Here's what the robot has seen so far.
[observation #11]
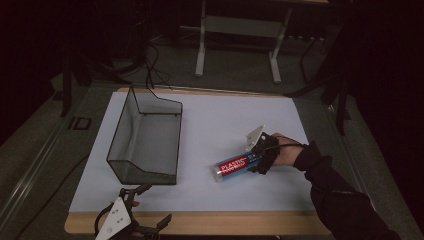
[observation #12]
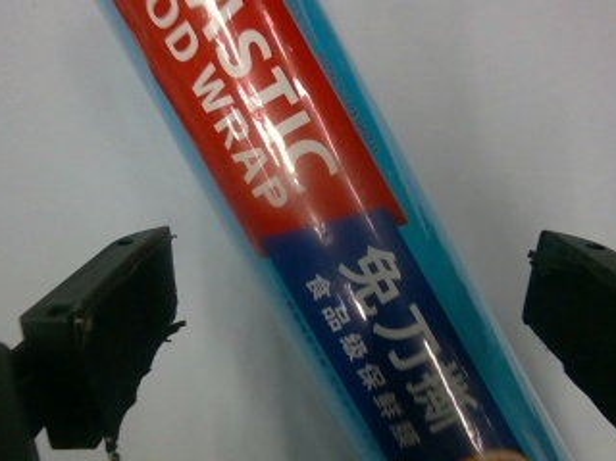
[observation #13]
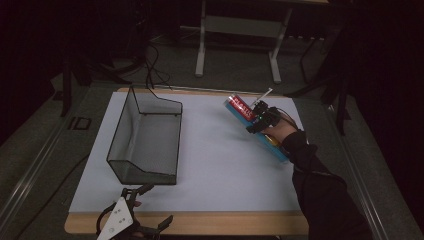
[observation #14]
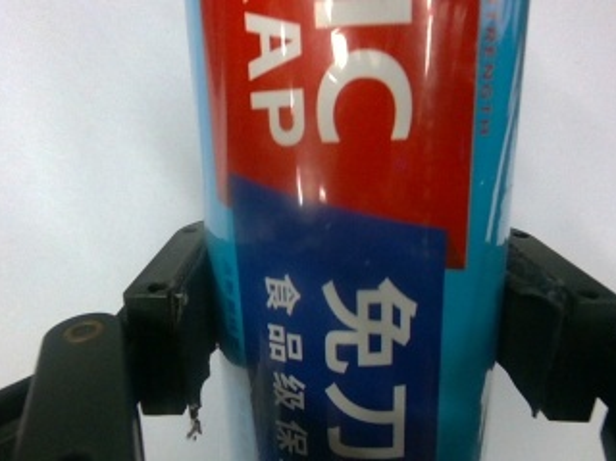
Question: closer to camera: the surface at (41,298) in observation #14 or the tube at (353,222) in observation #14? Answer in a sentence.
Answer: The tube at (353,222) in observation #14 is closer.

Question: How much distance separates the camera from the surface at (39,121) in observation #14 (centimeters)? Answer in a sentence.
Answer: That's 17.4cm.

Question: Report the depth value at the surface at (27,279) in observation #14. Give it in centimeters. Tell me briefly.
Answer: 16.6cm from the camera.

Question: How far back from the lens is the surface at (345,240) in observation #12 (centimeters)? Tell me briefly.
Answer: Roughly 10.3cm from the viewpoint.

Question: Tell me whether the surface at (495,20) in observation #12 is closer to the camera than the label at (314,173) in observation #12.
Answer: no

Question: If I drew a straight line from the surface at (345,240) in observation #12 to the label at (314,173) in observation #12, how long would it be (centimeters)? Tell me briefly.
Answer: About 1.8cm apart.

